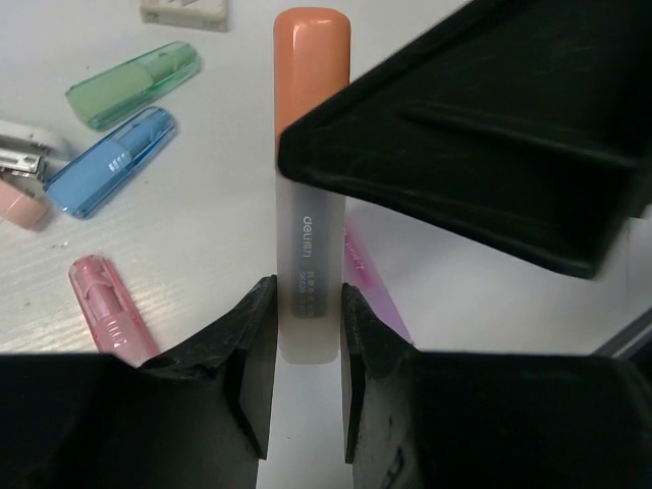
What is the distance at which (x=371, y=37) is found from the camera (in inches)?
12.57

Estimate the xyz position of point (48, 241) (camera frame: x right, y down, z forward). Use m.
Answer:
(-0.156, -0.004, 0.223)

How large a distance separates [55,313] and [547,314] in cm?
35.0

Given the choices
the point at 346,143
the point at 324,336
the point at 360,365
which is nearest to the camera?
the point at 360,365

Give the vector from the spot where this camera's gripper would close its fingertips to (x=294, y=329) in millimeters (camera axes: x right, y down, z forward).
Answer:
(-5, 12, -7)

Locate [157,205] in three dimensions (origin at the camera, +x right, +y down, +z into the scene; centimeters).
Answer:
(-10.4, -2.6, 24.6)

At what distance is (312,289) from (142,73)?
0.640ft

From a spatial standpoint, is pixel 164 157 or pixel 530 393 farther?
pixel 164 157

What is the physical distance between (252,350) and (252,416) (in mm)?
15

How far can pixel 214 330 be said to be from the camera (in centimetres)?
9.5

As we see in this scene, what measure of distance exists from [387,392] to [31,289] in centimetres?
24.0

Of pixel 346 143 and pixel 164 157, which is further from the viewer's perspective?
pixel 164 157

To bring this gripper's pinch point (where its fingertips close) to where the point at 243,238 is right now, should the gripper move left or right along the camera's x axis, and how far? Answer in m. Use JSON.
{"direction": "left", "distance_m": 0.047}

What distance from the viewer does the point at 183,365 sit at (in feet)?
0.235

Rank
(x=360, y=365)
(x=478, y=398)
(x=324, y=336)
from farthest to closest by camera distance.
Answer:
(x=324, y=336) > (x=360, y=365) > (x=478, y=398)

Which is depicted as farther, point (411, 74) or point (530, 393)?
point (411, 74)

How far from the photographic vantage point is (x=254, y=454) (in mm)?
96

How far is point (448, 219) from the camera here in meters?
0.094

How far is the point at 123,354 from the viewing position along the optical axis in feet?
0.702

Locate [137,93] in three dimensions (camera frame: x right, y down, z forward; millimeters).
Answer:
(-116, -95, 243)

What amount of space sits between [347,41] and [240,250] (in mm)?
164

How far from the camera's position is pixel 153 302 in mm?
235

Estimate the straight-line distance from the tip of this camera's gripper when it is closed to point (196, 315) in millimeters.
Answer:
120

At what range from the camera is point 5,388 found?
3.2 centimetres

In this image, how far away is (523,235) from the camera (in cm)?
9.0

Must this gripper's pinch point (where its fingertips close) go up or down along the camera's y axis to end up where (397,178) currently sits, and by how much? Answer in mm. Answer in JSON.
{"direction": "up", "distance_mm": 33}

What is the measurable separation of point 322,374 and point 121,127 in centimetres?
19.7
